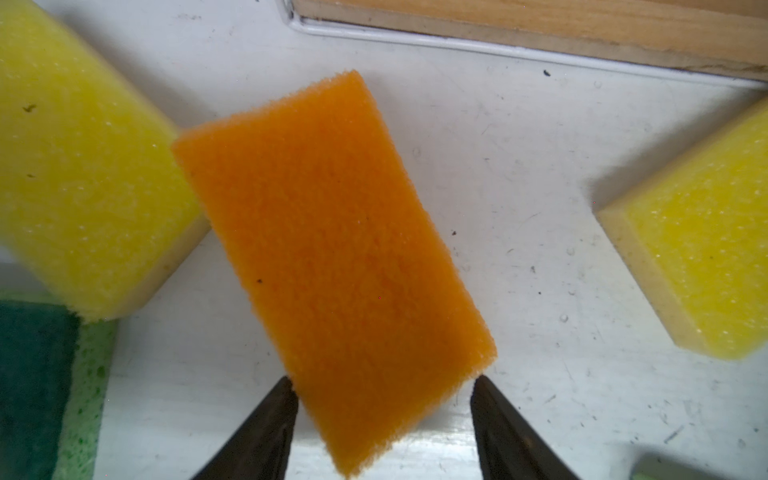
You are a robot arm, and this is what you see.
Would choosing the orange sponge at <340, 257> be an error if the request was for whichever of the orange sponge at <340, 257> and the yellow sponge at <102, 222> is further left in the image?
yes
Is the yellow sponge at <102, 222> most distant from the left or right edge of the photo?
right
